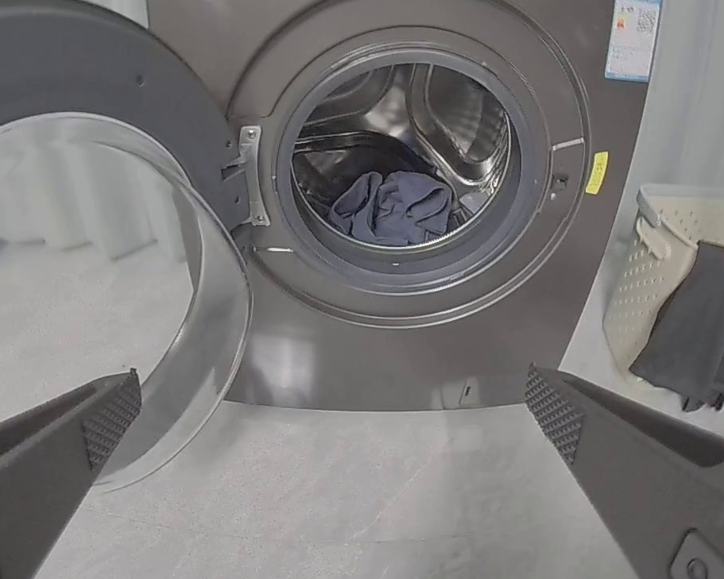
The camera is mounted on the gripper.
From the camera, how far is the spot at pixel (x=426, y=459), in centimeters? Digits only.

70.5

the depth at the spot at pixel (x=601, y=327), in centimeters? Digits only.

93.2

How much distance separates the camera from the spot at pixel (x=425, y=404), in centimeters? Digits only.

74.7

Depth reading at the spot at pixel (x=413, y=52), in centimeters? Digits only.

37.4

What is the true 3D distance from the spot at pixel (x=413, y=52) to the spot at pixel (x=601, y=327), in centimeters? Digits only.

83.0

